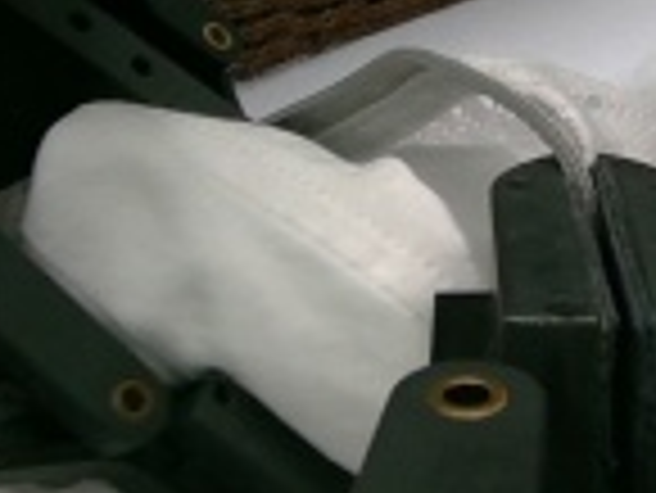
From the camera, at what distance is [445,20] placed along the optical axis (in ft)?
1.193

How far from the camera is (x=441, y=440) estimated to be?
66 mm

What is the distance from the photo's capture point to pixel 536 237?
0.091 m

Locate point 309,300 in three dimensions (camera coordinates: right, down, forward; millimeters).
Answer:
(-2, 6, 112)

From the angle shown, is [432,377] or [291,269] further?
[291,269]

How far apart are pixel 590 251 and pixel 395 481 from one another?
0.036 metres

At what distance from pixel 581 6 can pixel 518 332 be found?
31.3cm

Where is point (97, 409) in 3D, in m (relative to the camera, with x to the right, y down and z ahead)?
(-0.022, 0.016, 0.103)

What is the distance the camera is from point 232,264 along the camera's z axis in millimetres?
114

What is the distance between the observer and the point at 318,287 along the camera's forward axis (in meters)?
0.111

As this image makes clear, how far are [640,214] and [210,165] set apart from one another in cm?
5.1

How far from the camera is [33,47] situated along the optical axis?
0.459 feet

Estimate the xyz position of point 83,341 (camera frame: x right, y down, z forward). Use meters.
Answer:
(-0.024, 0.009, 0.104)

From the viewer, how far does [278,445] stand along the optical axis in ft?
0.375

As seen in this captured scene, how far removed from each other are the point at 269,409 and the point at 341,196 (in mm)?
26

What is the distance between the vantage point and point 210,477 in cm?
11.5

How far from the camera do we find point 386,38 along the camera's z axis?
358 mm

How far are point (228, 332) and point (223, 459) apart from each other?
1.4 centimetres

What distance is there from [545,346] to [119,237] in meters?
0.057
